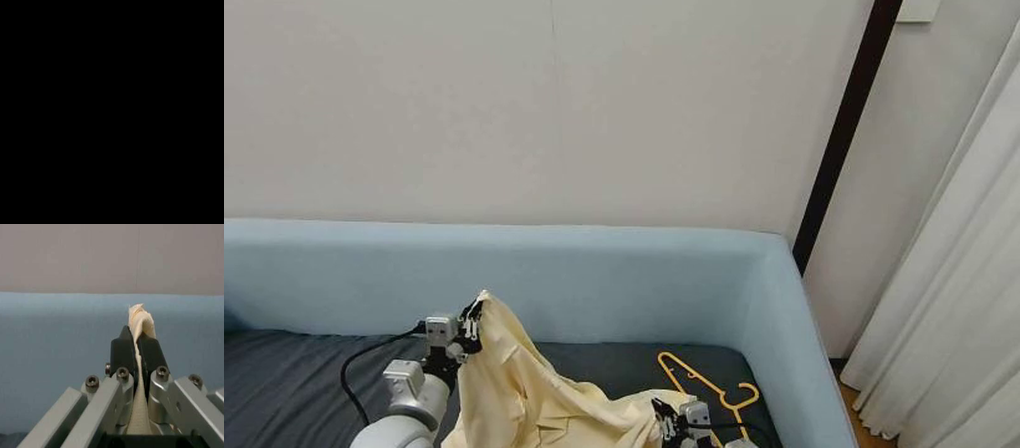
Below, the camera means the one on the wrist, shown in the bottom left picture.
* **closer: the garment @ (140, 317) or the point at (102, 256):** the garment @ (140, 317)
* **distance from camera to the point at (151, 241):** 52 centimetres
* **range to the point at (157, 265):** 54 centimetres
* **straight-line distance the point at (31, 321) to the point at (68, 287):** 18 centimetres
